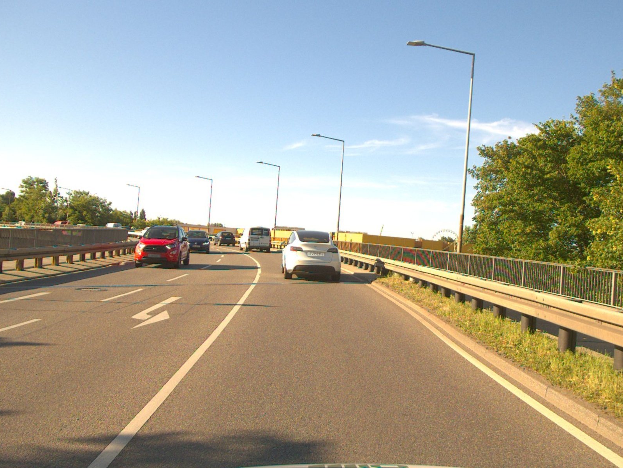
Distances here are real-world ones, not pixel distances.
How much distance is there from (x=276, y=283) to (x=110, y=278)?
200 inches

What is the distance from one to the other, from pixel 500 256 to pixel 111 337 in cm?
1632

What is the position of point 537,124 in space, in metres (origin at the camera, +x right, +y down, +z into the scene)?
(7.79, -3.60, 21.51)

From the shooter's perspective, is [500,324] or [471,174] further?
[471,174]

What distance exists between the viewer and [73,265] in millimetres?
22879

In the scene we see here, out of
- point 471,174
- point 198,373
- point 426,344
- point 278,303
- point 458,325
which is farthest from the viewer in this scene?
point 471,174

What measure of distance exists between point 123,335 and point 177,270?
15.1m

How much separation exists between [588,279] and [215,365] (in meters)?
9.24

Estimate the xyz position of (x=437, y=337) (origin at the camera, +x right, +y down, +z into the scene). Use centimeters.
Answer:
(193, 152, 962)

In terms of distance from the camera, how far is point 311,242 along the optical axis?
2036cm

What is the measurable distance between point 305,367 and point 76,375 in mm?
2465

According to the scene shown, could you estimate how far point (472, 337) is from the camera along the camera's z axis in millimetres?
8990

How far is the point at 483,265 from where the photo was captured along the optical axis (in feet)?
67.7

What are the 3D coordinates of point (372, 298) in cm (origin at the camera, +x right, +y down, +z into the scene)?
(149, 152, 1546)

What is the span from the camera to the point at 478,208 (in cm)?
2493

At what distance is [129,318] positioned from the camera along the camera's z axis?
36.4 ft

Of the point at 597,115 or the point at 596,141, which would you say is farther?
the point at 597,115

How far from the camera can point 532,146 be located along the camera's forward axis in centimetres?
2155

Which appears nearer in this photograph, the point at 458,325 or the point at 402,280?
the point at 458,325

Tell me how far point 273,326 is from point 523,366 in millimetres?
4651

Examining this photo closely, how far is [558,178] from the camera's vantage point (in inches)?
883

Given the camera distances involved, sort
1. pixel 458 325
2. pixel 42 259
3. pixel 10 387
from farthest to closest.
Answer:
pixel 42 259
pixel 458 325
pixel 10 387

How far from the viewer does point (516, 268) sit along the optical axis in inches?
699
